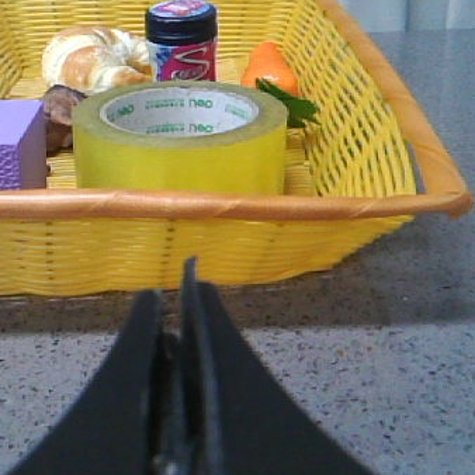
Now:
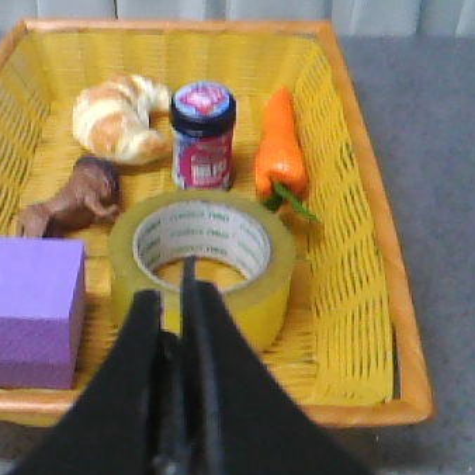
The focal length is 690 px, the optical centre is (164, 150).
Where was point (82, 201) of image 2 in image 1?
[48, 115]
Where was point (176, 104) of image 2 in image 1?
[151, 13]
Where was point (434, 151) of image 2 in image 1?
[438, 95]
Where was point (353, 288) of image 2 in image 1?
[359, 150]
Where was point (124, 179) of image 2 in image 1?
hidden
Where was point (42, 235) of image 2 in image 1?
hidden
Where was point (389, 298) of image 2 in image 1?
[402, 128]
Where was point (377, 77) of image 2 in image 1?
hidden
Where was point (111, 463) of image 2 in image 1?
on the gripper
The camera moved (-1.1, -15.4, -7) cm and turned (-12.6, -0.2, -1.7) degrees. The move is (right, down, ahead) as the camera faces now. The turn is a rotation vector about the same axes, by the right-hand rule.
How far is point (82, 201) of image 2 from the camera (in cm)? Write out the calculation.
Match in image 1: (48, 115)
Lens distortion: small
Corrected for the turn = (48, 115) rotated by (12.6, 0.2, 1.7) degrees = (50, -45)
Disparity in y = -45 − 201 = -246 px
Pixels from centre = -45 − 150 = -195 px
Depth = (focal length × move down − pixels from centre × move ahead) / disparity = (690 × (-15.4) − (-195) × (-7)) / (-246) = (-10626 − 1365) / (-246) = -11991 / (-246) = 48.7 cm
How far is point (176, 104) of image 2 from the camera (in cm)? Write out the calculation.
Match in image 1: (151, 13)
Lens distortion: small
Corrected for the turn = (151, 13) rotated by (12.6, 0.2, 1.7) degrees = (159, -155)
Disparity in y = -155 − 104 = -259 px
Pixels from centre = -155 − 150 = -305 px
Depth = (focal length × move down − pixels from centre × move ahead) / disparity = (690 × (-15.4) − (-305) × (-7)) / (-259) = (-10626 − 2135) / (-259) = -12761 / (-259) = 49.3 cm
